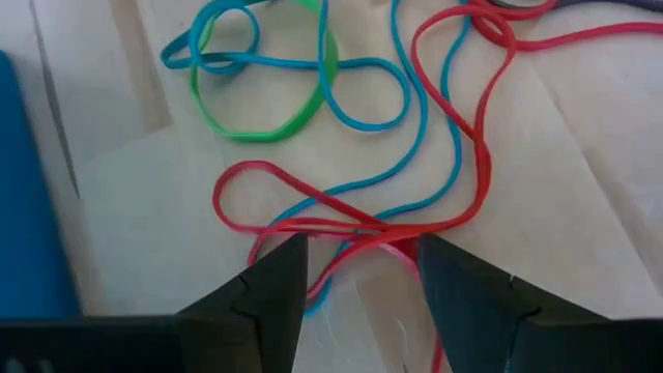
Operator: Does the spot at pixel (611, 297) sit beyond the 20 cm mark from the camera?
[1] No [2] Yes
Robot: 1
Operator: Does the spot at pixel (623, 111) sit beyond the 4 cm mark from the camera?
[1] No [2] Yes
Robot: 2
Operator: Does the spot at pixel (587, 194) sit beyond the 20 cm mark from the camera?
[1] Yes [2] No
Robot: 2
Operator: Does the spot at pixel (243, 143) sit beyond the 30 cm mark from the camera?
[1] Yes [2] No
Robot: 2
